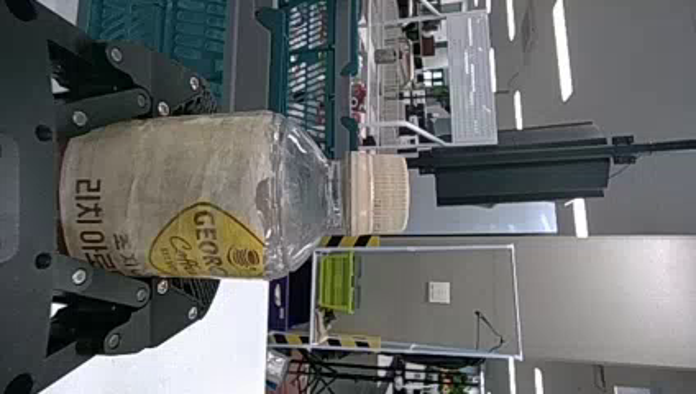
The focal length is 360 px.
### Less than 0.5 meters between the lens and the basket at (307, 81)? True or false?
False.

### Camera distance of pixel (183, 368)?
0.54 meters.

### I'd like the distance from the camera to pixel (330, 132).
0.62 meters.

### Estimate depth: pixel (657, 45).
2.88 meters.

